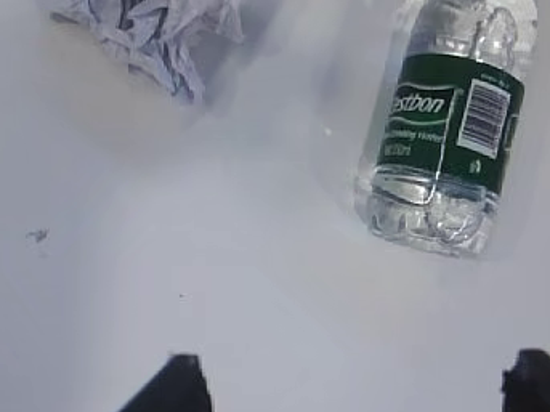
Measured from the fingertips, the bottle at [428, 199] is 9 inches away.
